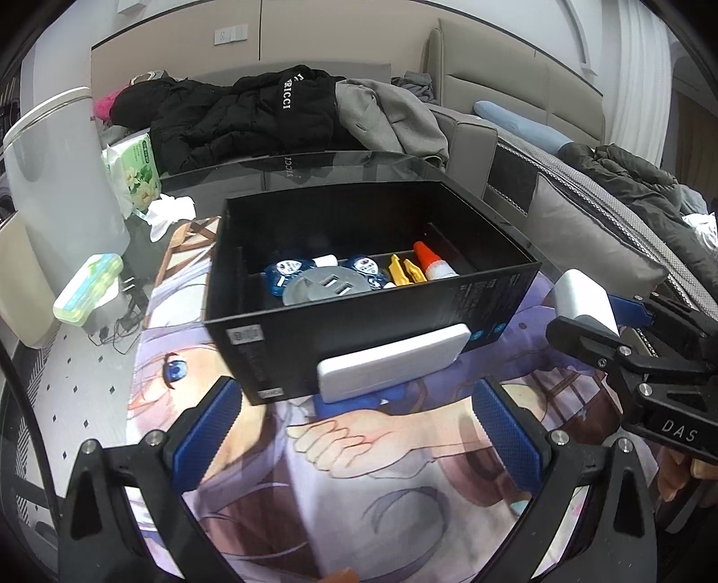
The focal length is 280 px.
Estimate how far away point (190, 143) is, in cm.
61.8
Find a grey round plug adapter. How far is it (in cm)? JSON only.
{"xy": [327, 287], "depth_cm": 18.5}
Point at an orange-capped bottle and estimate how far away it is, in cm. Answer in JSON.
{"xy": [428, 262], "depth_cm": 21.9}
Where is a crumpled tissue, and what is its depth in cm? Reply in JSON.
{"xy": [170, 215], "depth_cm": 28.3}
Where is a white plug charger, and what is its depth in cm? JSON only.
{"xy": [580, 298], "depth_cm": 11.7}
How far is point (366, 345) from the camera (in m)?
0.13
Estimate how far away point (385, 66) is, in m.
1.00
